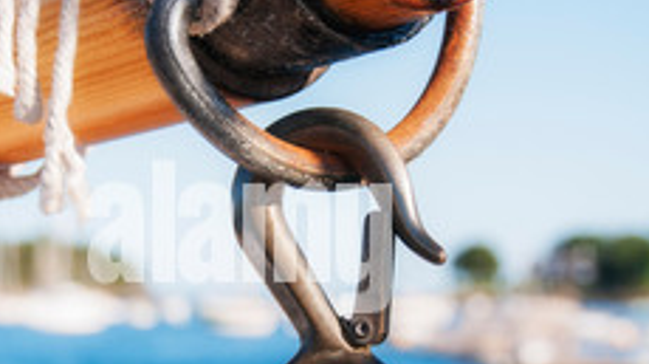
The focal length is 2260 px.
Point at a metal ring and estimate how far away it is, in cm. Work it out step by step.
Pixel: (269, 145)
Endpoints: (162, 83), (455, 108)
Span in the image = sqrt((455 - 162)^2 + (108 - 83)^2) = 294 px
Actual span ≈ 10.0 cm
Depth = focal length * actual span / span in the image = 2260 * 10.0 / 294 = 76.9 cm
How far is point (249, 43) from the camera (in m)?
0.807
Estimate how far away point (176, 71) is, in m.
0.763
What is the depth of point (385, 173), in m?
0.757
